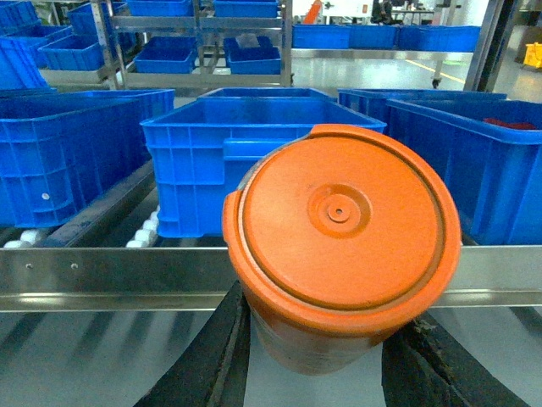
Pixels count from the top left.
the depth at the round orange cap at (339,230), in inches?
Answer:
2.5 in
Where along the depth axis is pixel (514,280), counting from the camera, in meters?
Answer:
0.470 m
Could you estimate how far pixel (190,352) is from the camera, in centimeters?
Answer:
7.2 cm
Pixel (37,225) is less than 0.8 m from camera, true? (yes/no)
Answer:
yes
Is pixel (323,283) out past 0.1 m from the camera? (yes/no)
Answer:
no
